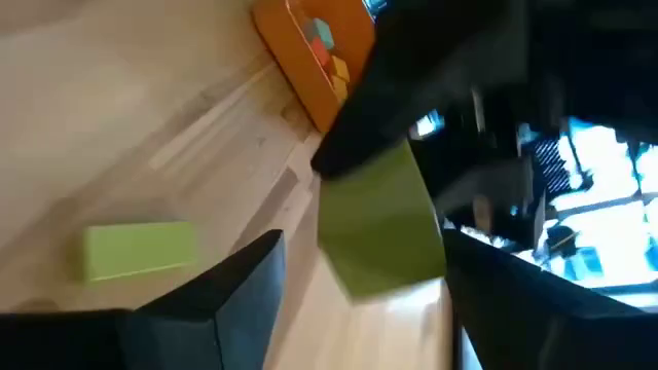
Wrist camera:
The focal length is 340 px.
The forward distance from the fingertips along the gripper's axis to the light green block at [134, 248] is 7.6 centimetres.
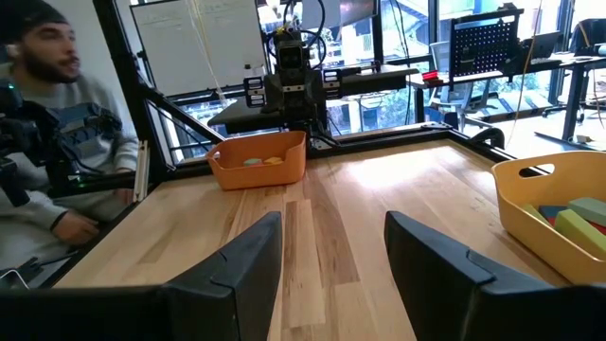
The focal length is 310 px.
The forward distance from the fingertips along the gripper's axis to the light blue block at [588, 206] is 20.8 centimetres.
